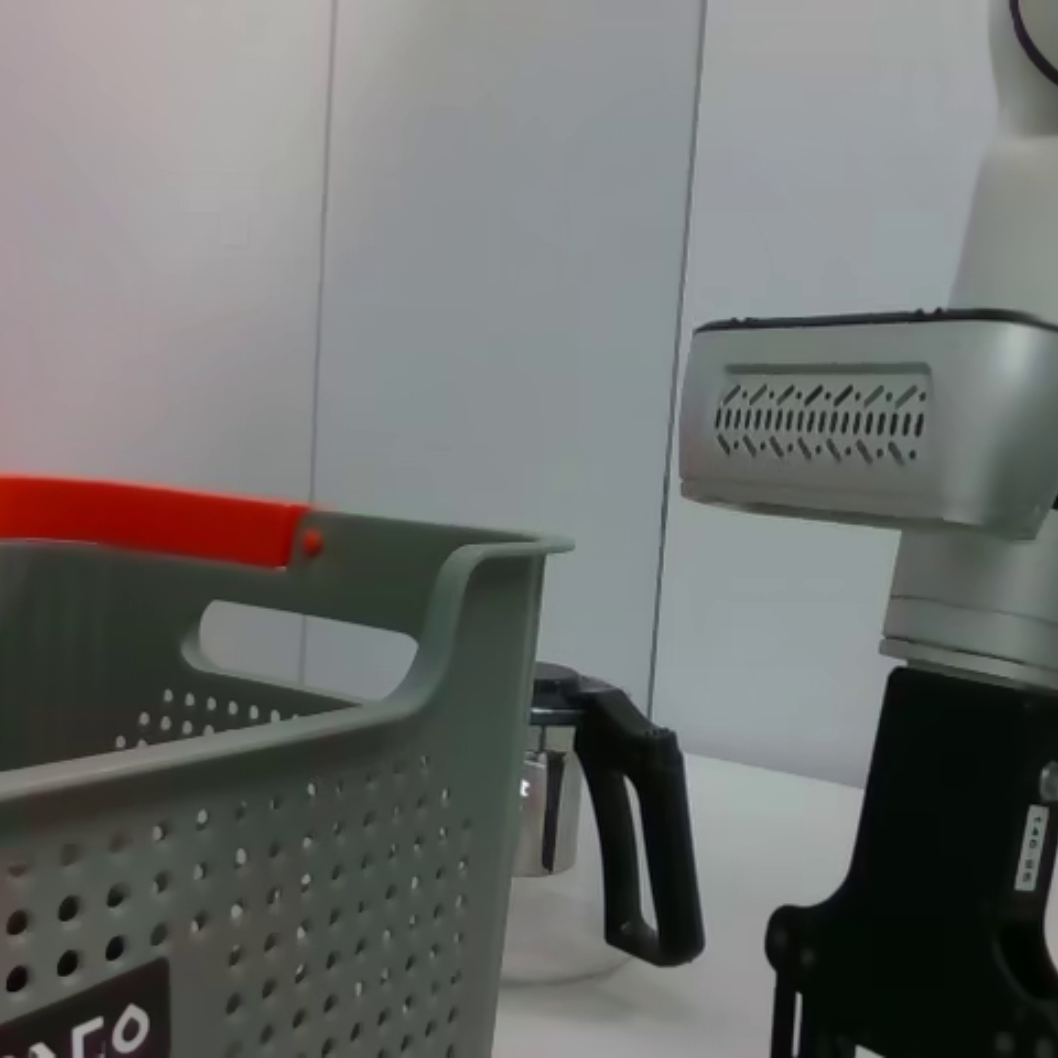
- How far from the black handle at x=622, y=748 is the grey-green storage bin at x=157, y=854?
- approximately 28.6 cm
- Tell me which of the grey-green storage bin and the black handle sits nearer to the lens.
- the grey-green storage bin
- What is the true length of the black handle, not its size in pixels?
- approximately 10.7 cm
